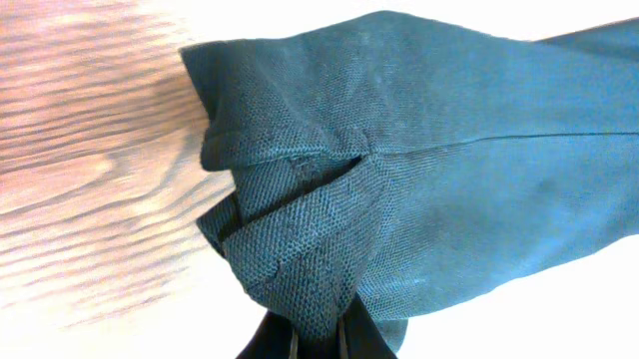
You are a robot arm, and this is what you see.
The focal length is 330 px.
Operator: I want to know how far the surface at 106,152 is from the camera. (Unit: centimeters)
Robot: 15.1 cm
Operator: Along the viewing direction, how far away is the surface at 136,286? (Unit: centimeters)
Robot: 17.6 cm
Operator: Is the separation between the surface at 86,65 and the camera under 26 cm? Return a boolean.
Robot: true
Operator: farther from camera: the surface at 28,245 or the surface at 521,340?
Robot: the surface at 521,340
